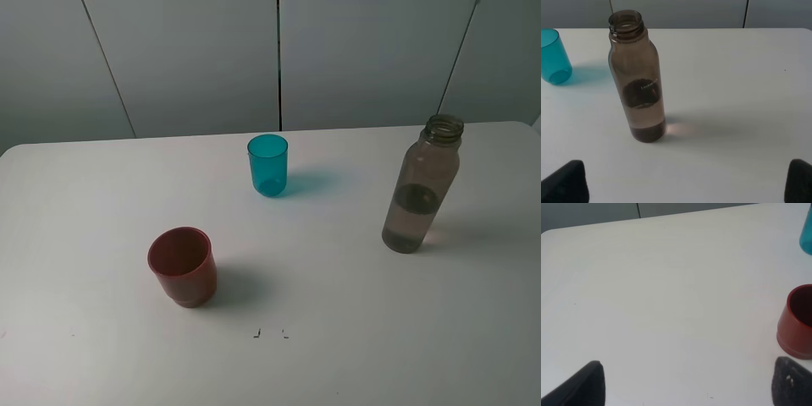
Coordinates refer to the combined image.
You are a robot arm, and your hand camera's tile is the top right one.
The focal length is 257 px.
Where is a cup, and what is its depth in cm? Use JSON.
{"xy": [554, 57], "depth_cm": 52.0}
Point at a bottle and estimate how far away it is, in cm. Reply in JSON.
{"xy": [637, 80], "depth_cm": 34.5}
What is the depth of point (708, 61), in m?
0.598
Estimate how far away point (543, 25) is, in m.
0.826
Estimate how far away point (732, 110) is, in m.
0.501
